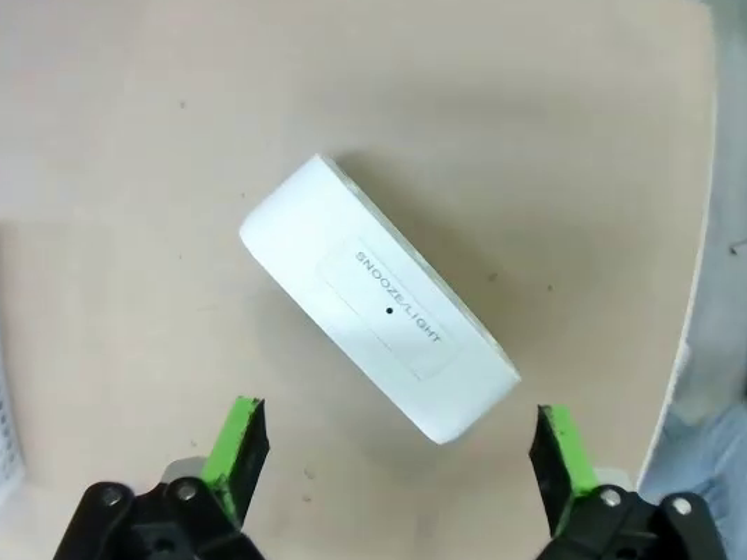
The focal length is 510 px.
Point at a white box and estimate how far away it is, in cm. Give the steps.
Location: (376, 318)
Edges: (275, 189), (484, 413)
Size in pixels = sqrt((484 - 275)^2 + (413 - 189)^2) = 306 px
True size: about 12.3 cm
Distance = focal length * true size / size in pixels = 510 * 12.3 / 306 = 20.5 cm
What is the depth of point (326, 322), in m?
0.20
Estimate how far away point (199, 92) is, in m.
0.26
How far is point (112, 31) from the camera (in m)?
0.26
